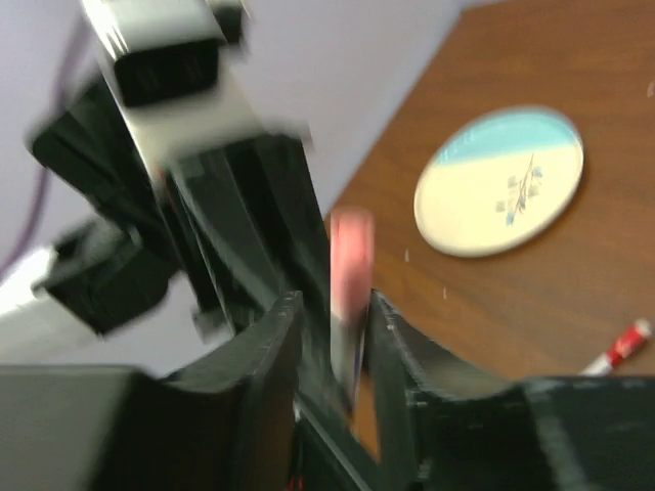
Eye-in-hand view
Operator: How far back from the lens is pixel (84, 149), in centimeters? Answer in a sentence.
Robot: In this image, the depth of pixel (84, 149) is roughly 22.0 cm.
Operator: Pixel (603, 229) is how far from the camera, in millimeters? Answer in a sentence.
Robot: Looking through the camera, pixel (603, 229) is about 384 mm away.
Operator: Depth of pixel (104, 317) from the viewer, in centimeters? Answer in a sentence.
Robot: Pixel (104, 317) has a depth from the camera of 27.0 cm.
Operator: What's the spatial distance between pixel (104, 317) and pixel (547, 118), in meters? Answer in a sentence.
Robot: Pixel (104, 317) and pixel (547, 118) sit about 0.506 m from each other.
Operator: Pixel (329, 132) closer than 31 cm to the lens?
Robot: No
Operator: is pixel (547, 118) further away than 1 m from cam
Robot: No
